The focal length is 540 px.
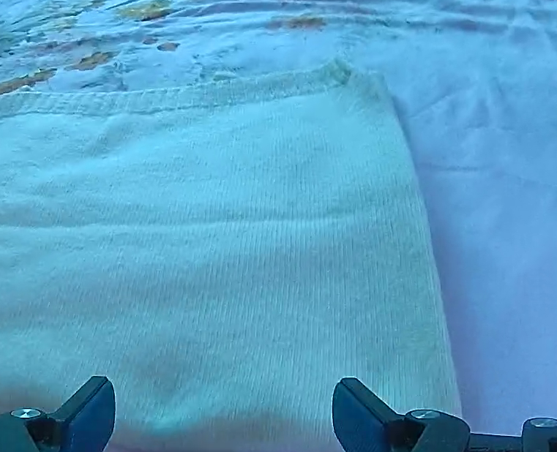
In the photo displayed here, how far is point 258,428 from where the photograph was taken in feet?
0.604

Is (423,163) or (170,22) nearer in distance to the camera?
(423,163)

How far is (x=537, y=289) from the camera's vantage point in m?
0.231

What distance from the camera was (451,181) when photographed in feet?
0.968

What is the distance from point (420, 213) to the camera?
0.261 meters

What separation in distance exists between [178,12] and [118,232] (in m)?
0.391

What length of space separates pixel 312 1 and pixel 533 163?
1.148ft

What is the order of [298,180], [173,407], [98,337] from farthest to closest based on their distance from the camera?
[298,180] → [98,337] → [173,407]

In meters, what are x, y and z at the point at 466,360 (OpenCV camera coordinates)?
(0.076, 0.052, 0.204)

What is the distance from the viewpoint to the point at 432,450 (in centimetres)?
8.2

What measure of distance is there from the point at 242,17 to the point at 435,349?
17.13 inches

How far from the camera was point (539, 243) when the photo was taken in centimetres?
25.4

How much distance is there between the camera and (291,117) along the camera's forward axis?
0.352 metres

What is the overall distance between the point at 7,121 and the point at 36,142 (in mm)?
48

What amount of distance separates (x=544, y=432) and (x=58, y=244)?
0.242 metres

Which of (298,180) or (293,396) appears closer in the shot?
(293,396)

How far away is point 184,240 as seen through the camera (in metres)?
0.263

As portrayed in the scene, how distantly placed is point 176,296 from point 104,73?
28.9cm

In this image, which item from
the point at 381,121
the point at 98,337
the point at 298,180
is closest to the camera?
the point at 98,337

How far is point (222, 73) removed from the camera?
42.1cm

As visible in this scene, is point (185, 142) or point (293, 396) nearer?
point (293, 396)

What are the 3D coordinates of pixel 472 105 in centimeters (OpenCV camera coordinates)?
(13.8, -8.5, 36.3)

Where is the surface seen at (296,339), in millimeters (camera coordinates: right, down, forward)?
(8, 45, 214)
